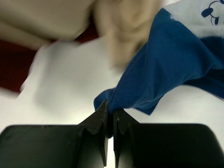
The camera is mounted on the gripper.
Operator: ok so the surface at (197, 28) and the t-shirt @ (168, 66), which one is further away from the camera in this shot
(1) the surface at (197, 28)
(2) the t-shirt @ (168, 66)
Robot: (1) the surface at (197, 28)
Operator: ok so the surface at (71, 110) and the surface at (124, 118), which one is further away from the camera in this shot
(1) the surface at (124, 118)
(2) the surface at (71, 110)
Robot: (2) the surface at (71, 110)
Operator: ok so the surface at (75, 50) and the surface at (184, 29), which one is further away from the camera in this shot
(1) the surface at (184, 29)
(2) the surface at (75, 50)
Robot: (2) the surface at (75, 50)
